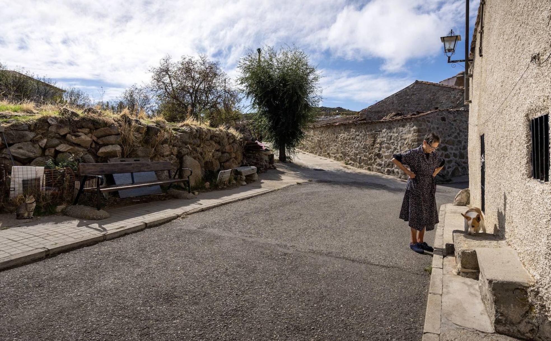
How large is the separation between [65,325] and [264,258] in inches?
87.5

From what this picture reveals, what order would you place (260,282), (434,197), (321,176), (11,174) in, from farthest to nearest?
1. (321,176)
2. (11,174)
3. (434,197)
4. (260,282)

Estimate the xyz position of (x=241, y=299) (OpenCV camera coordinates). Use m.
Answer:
(-0.32, 1.22, 3.13)

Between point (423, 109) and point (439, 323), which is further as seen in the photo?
point (423, 109)

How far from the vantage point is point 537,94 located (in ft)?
8.59

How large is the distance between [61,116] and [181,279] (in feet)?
17.4

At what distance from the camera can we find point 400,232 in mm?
5781

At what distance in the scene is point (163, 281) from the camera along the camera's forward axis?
11.4ft

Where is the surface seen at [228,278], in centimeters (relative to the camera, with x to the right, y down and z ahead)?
(-50, 117, 359)

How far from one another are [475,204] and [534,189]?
4.74m

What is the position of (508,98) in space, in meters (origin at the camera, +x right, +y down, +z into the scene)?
(2.57, -0.80, 3.66)

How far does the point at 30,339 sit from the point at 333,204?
6521 millimetres

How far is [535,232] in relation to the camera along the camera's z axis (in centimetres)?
256

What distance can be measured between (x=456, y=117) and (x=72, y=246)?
16.1 metres

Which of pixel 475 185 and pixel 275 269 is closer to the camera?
pixel 275 269

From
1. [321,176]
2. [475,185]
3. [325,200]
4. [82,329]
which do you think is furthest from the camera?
[321,176]

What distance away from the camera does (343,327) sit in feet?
8.90

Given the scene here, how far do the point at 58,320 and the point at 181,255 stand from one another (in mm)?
1688

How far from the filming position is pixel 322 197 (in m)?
8.98

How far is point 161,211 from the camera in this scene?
658 centimetres

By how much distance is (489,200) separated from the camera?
16.2ft

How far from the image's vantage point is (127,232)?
5195mm

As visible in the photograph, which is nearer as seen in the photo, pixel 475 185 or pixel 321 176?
pixel 475 185
